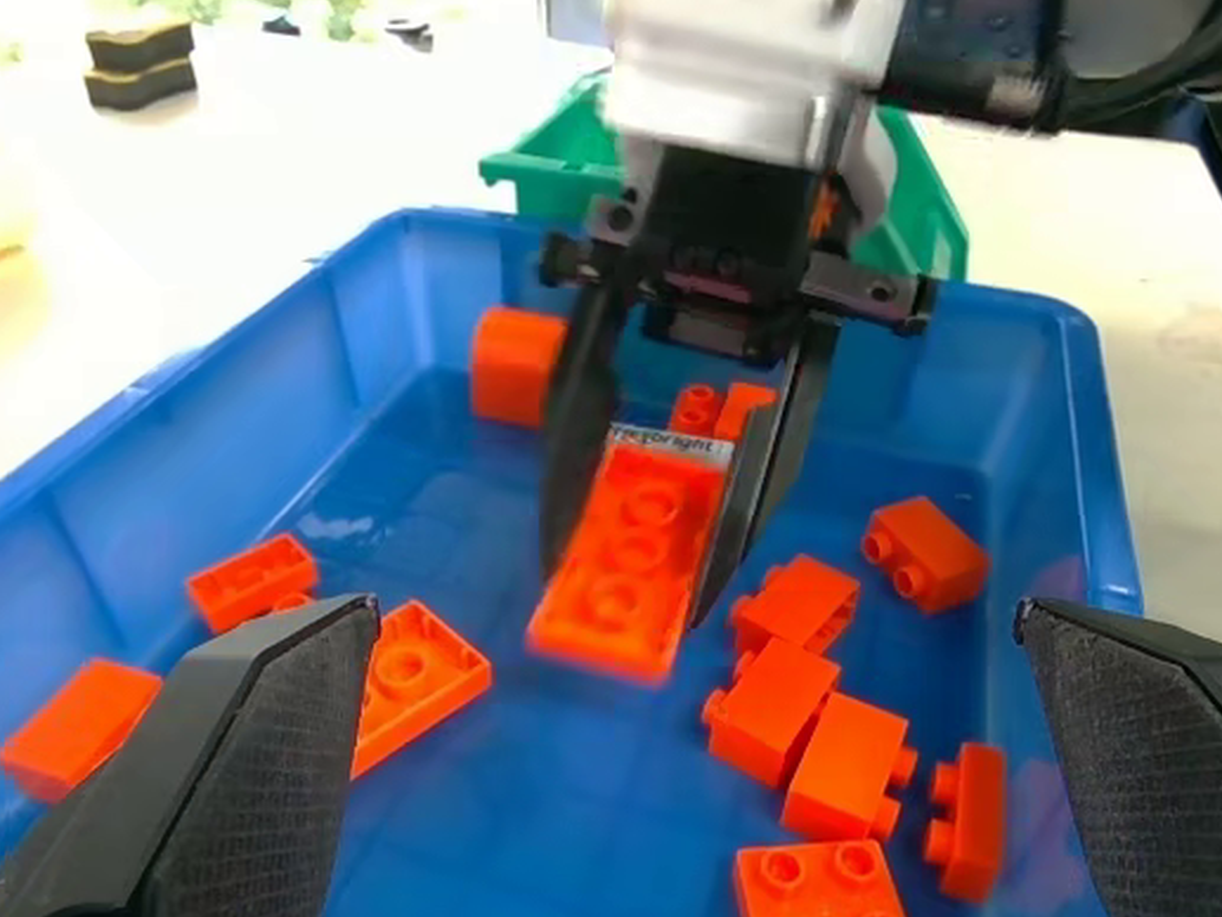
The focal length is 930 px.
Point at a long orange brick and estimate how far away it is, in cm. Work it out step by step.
Position in the image: (627, 556)
Edges: (578, 531), (698, 567)
Span in pixels = √((698 - 578)² + (567 - 531)²) = 125 px
Physical span ≈ 2.9 cm
Distance from the camera = focal length × physical span / span in pixels = 930 × 2.9 / 125 = 21.6 cm
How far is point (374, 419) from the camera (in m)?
0.32
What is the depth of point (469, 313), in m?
0.33
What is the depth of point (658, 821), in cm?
20.7
